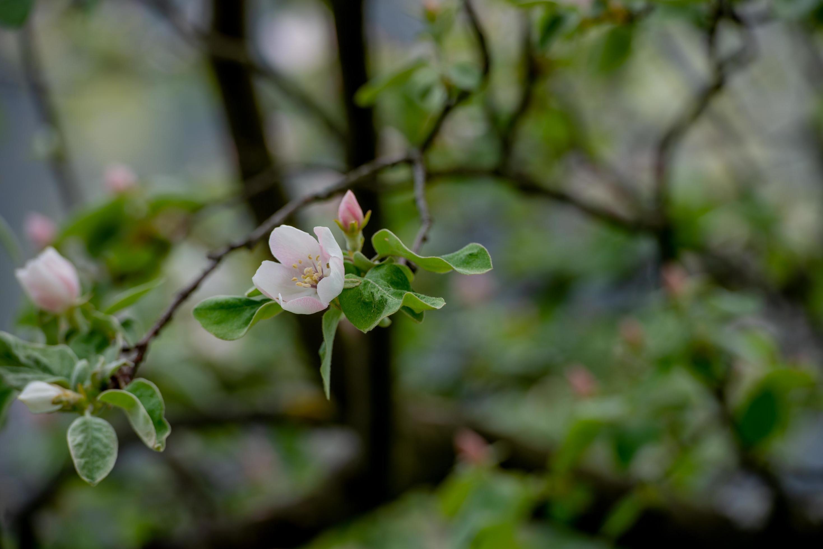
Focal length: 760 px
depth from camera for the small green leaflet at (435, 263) 29.5 cm
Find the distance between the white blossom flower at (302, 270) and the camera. 32.6 cm
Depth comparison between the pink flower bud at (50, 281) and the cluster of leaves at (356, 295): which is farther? the pink flower bud
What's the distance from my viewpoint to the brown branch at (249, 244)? 33.7 cm
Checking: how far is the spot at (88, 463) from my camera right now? 30.4 cm
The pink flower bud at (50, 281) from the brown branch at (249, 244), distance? 11.8 cm
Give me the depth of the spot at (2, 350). 33.9 cm
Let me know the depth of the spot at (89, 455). 30.7 cm
